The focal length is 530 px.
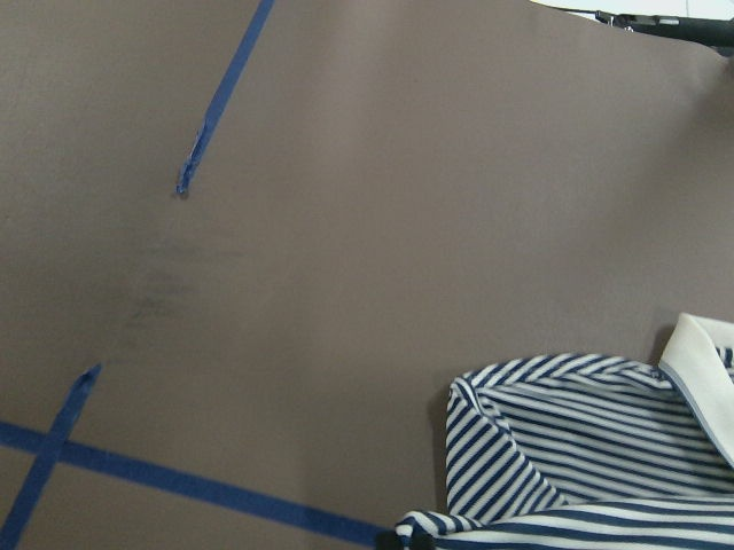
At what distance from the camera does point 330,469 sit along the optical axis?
262 millimetres

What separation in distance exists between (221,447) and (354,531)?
7.5 centimetres

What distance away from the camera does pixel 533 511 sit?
0.261m

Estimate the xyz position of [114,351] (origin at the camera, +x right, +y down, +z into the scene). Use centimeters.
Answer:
(-12.9, 3.7, 27.2)

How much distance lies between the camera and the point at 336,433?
27.0 cm

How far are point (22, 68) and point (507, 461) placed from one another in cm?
37.4

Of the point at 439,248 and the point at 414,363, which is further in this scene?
the point at 439,248

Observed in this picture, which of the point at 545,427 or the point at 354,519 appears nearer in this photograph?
the point at 354,519

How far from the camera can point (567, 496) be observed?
0.268 metres

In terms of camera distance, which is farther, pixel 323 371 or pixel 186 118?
pixel 186 118

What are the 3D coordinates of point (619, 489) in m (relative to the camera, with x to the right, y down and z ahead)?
(0.129, 0.109, 0.272)

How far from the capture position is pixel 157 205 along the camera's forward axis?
310 millimetres

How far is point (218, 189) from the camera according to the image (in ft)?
1.047

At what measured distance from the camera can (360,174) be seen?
13.26 inches

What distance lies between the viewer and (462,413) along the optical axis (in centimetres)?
27.9

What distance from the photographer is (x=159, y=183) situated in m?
0.315

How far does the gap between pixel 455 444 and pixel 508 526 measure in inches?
1.75

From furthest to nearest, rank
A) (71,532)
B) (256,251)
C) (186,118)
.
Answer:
(186,118)
(256,251)
(71,532)

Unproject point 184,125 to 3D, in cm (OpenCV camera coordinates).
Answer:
(-11.5, -9.6, 33.5)

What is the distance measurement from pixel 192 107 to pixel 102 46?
0.078 meters

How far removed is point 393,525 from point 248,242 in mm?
169

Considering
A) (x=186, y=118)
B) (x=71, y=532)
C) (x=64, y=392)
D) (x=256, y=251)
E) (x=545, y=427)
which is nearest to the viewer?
(x=71, y=532)

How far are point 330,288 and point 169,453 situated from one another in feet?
0.386
